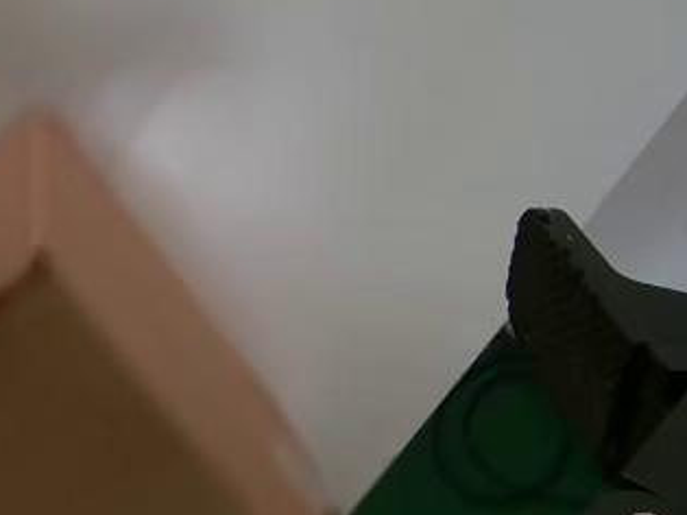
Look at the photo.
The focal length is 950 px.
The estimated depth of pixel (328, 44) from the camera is 384 millimetres.
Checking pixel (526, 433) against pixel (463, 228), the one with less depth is pixel (463, 228).
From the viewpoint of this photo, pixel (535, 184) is 439 millimetres away.
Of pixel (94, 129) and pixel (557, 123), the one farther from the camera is pixel (557, 123).
